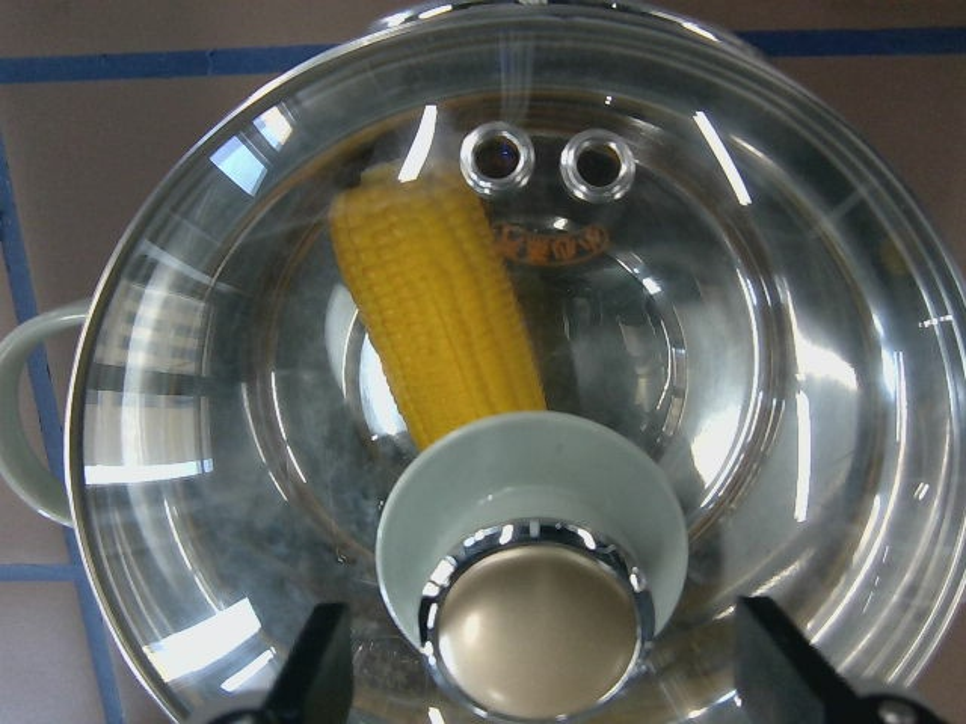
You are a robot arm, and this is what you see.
Horizontally, the corn near (x=430, y=317) is offset from the gripper to the left.
For the arm to point straight at the lid near (x=755, y=377), its up/down shift in the gripper's own frame is 4 cm up.
The lateral move that lines the hand up with the lid near (x=755, y=377) is 9 cm to the right.
Aiming the end effector at the corn near (x=430, y=317) requires, in the camera image, a move up.
Along the gripper's pointing direction, the lid near (x=755, y=377) lies ahead of the fingertips by 10 cm.
